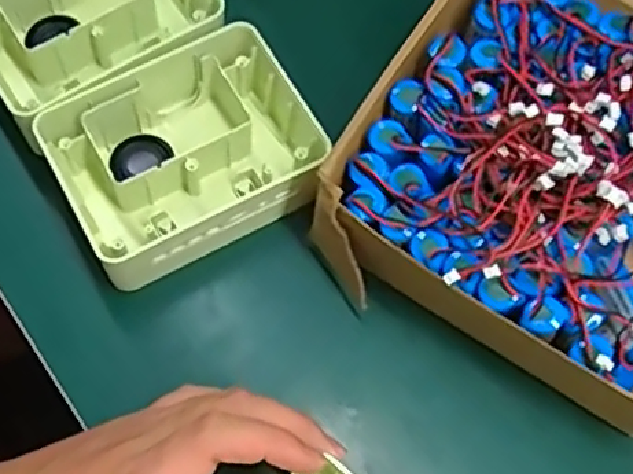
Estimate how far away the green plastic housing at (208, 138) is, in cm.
44.9
